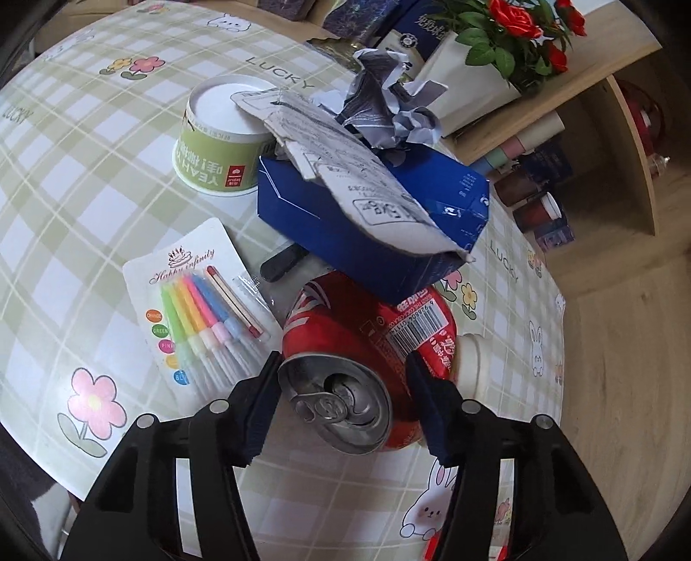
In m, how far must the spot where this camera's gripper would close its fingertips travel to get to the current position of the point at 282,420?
0.060

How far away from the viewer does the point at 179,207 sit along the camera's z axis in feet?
0.474

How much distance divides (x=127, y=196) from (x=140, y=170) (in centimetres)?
2.3

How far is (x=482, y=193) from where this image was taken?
183 millimetres

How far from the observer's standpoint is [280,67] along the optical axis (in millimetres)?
236

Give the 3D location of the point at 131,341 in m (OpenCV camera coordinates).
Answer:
(-0.118, 0.030, 0.111)

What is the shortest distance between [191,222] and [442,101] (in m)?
0.443

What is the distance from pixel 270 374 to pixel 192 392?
0.060 metres

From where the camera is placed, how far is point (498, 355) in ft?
0.918

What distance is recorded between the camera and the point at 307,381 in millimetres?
97

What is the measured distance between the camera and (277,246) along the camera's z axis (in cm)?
17.4

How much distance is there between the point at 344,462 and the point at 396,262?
13.8 cm

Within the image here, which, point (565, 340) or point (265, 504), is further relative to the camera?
point (565, 340)

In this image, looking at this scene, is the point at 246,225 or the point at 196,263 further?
the point at 246,225

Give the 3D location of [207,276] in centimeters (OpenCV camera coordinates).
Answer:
(-8.1, -0.6, 14.3)

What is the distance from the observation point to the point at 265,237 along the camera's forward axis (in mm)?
172

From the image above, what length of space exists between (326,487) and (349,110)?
28.8 cm

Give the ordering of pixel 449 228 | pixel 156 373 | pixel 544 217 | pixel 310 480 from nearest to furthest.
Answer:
pixel 156 373 → pixel 310 480 → pixel 449 228 → pixel 544 217

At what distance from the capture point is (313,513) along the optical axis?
5.09 inches

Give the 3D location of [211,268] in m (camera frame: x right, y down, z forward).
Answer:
(-0.079, -0.011, 0.145)

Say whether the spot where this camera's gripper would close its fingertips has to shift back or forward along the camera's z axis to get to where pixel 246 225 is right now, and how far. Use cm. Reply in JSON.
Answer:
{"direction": "forward", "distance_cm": 3.7}

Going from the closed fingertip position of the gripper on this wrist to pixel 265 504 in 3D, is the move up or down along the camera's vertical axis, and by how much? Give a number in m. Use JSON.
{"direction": "down", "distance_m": 0.100}

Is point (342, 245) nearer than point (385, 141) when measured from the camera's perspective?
Yes

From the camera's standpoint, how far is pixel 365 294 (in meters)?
0.135

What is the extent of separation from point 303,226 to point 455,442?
0.127 meters

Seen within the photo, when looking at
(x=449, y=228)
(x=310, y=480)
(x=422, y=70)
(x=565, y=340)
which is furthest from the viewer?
(x=565, y=340)

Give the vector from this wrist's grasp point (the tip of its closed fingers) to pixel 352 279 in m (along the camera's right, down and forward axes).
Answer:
(0.005, -0.038, 0.007)
